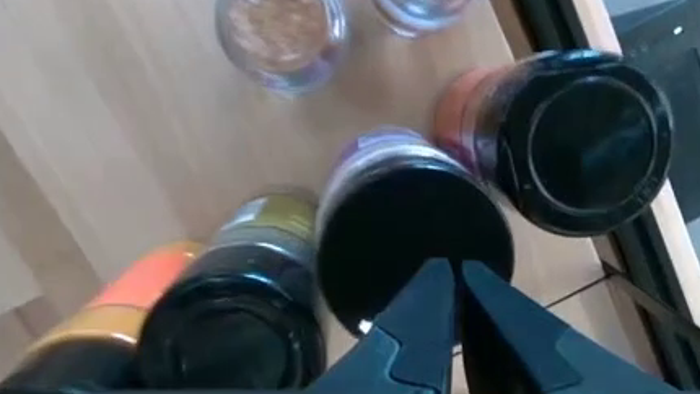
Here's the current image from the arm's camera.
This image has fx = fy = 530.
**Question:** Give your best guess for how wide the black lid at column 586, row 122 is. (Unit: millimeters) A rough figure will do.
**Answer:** 39

